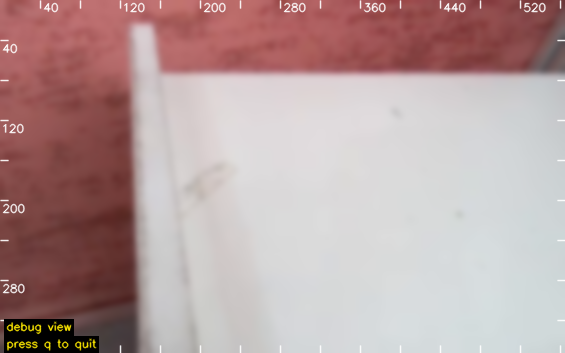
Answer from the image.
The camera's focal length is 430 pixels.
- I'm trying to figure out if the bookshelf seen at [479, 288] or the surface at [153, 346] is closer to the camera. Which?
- The surface at [153, 346], I think.
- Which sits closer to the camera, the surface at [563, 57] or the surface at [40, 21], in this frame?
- Closer: the surface at [40, 21]
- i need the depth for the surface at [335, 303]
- The depth is 14.1 centimeters.
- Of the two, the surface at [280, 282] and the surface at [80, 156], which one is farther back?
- Probably the surface at [80, 156].
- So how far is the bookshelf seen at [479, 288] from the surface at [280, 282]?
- I'd say 6.7 centimeters.
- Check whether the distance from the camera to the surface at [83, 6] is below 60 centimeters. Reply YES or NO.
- YES.
